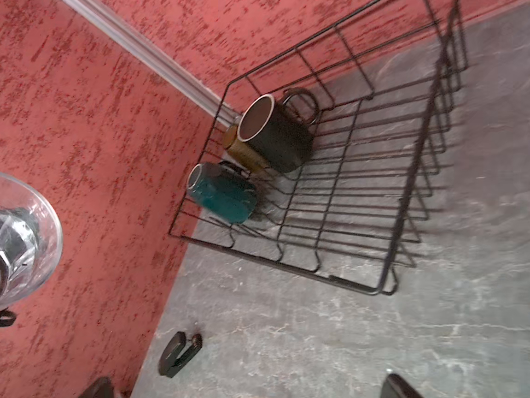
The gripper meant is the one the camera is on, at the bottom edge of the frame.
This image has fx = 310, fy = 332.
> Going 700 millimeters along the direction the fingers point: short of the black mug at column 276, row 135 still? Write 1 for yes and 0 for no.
0
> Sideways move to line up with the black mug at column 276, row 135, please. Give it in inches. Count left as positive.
-1.9
